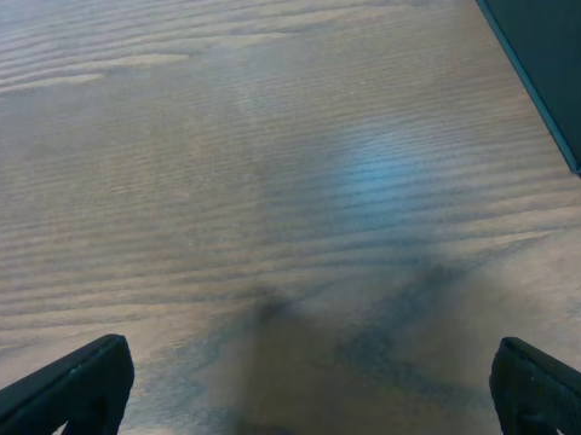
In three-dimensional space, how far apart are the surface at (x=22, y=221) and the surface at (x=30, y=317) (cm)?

6cm or so.

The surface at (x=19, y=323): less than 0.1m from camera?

no

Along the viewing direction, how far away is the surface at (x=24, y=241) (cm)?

The depth is 22cm.

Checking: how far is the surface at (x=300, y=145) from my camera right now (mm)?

Looks like 226mm.

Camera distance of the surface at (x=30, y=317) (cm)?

About 20cm from the camera.

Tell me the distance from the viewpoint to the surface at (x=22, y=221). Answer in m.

Roughly 0.23m from the viewpoint.

